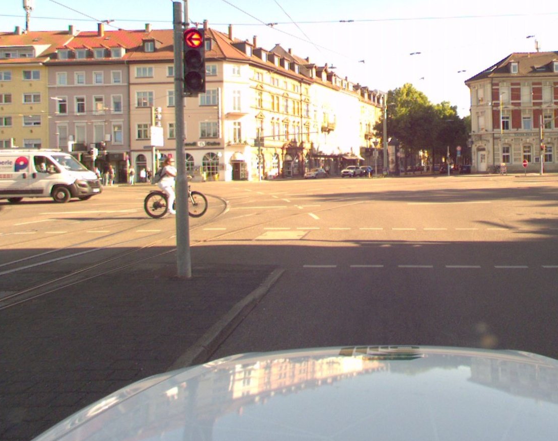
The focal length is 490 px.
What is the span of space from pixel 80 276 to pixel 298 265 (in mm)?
2848

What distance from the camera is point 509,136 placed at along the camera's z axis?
172 feet

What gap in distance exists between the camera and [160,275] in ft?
22.7

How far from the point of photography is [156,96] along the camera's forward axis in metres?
60.7

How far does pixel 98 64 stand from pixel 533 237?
61.5 m

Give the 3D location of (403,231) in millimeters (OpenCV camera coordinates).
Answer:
(2689, 228, 10194)

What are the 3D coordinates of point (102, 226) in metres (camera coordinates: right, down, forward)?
(-4.17, 0.06, 13.27)

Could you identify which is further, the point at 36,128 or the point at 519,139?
the point at 36,128

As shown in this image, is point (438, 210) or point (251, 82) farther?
point (251, 82)

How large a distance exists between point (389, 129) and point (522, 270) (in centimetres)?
6241

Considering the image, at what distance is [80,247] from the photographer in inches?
380

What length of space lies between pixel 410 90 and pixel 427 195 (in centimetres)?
5150

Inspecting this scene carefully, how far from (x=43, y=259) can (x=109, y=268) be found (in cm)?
155

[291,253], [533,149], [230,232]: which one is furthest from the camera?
[533,149]

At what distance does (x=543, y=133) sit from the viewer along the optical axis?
51.5 meters

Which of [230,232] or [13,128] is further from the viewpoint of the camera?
[13,128]

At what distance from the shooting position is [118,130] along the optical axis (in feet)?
205

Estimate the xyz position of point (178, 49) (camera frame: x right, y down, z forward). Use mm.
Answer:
(-1256, -2196, 6518)

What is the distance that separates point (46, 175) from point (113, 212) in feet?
22.7

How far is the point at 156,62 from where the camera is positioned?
60.2 m

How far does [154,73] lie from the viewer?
60484 millimetres

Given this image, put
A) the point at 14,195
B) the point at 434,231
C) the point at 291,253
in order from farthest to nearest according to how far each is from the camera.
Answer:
the point at 14,195 → the point at 434,231 → the point at 291,253

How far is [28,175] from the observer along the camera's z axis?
22351mm
